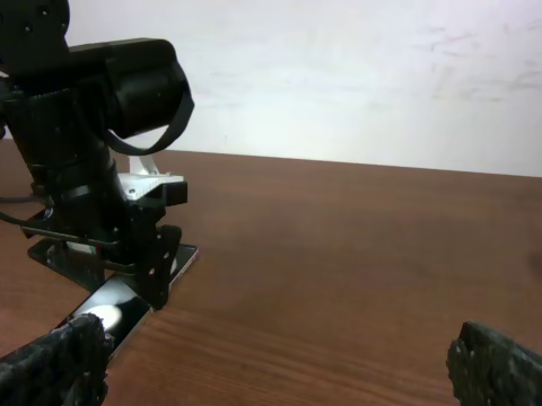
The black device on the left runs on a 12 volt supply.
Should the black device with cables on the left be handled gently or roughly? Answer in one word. Gently
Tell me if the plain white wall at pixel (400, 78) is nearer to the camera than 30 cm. No
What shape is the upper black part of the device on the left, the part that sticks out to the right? It is roughly a cylinder with rounded edges.
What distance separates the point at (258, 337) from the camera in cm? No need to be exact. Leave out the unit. 31
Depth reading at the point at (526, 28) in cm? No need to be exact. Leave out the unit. 46
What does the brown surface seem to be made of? It seems to be made of wood or a wood-look material.
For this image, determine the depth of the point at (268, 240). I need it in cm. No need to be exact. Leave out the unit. 44
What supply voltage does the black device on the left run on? 12 volts
